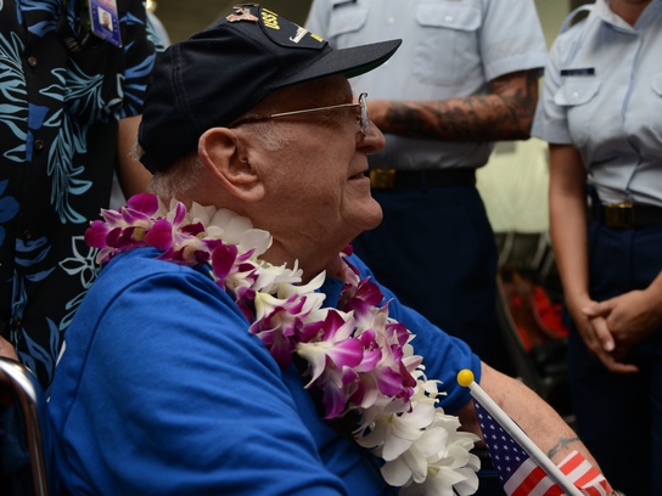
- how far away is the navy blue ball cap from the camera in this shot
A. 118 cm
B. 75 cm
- A
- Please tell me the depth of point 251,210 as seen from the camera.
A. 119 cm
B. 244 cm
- A
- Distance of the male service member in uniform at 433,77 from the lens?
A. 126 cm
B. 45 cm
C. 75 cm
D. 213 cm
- D
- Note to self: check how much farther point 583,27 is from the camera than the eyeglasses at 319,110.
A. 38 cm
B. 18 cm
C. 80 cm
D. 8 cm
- C
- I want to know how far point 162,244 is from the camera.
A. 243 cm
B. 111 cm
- B
